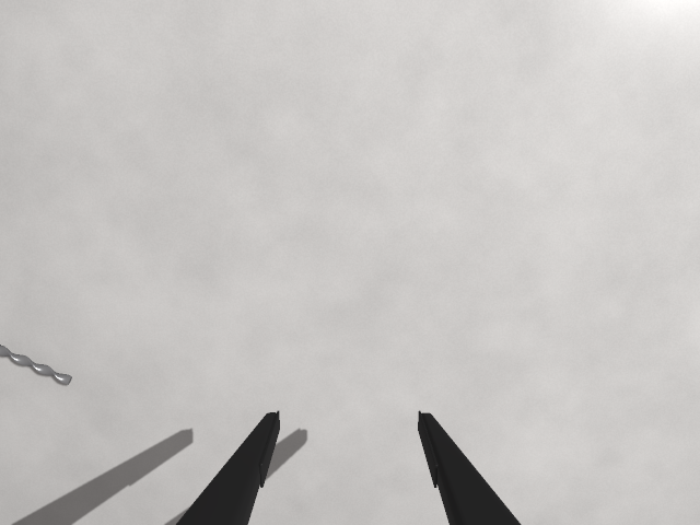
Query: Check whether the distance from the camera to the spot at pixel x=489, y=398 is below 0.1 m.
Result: No
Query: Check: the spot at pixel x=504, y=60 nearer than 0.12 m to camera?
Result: No
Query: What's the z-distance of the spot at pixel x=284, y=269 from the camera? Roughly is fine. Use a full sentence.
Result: In camera coordinates, the spot at pixel x=284, y=269 has a depth of 0.21 m.
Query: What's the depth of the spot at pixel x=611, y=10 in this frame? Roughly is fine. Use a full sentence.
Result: In camera coordinates, the spot at pixel x=611, y=10 has a depth of 0.18 m.
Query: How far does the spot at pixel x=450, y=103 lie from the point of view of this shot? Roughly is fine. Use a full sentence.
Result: The distance between the camera and the spot at pixel x=450, y=103 comes out to 0.19 m.
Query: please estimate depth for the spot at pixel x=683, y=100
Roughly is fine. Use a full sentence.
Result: The photo places the spot at pixel x=683, y=100 at a depth of 0.19 m.
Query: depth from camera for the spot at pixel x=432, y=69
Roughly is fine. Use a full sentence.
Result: In camera coordinates, the spot at pixel x=432, y=69 has a depth of 0.19 m.
